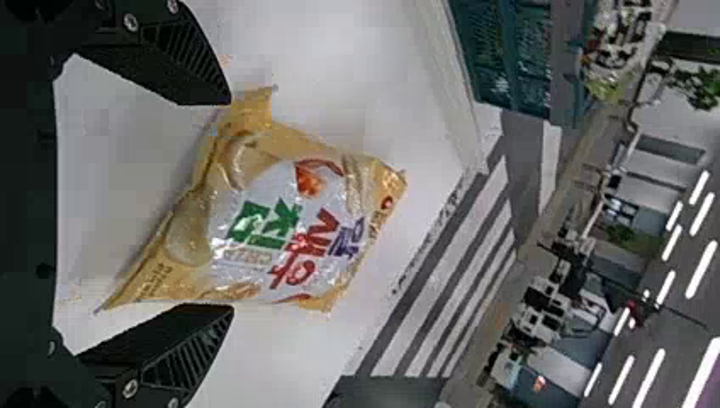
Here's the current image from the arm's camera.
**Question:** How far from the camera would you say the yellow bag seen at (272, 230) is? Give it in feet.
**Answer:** 0.9 feet

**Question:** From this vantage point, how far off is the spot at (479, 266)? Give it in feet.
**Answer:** 14.3 feet

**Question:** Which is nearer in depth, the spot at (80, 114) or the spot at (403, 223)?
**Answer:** The spot at (80, 114)

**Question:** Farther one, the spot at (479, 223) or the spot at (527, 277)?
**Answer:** The spot at (527, 277)

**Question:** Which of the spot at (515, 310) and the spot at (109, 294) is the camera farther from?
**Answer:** The spot at (515, 310)

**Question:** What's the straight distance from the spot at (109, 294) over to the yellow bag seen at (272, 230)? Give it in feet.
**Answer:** 0.4 feet

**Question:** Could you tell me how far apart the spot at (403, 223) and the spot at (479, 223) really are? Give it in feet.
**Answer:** 10.6 feet

